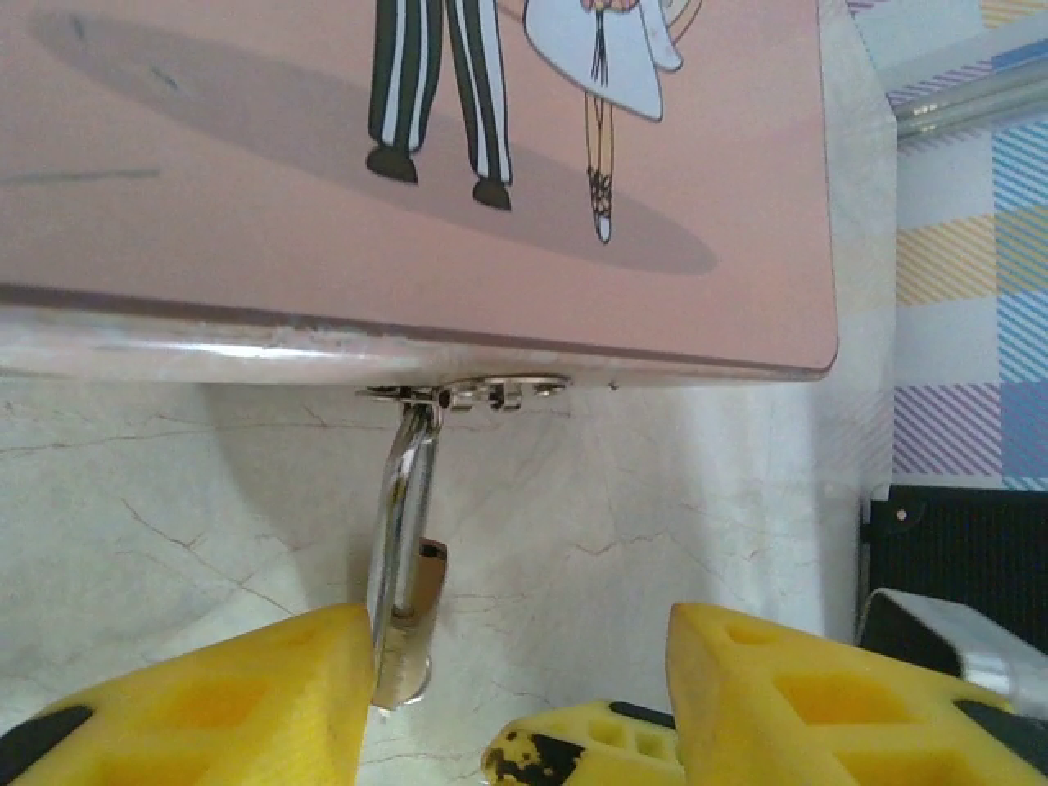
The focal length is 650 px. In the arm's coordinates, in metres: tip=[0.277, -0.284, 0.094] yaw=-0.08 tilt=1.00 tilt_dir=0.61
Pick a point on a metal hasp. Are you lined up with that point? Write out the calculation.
Metal hasp: pixel (398, 618)
Where the gripper would land, going straight down: (253, 580)
Error right in the picture ≈ 0.018 m
Error up in the picture ≈ -0.007 m
Picture right, in the arm's axes = (cos(yaw), sin(yaw)) = (cos(-0.08), sin(-0.08)) = (0.997, -0.080)
Picture up, in the arm's axes = (-sin(yaw), cos(yaw)) = (0.080, 0.997)
Move = error right · picture right + error up · picture up = 0.018 · (0.997, -0.080) + (-0.007) · (0.080, 0.997) = (0.017, -0.008) m
New position = tip + move = (0.277, -0.284) + (0.017, -0.008) = (0.294, -0.292) m
Length of the move = √(0.017² + (-0.008)²) = 0.019 m
Lined up (within 0.02 m)? 0.019 < 0.02, so yes
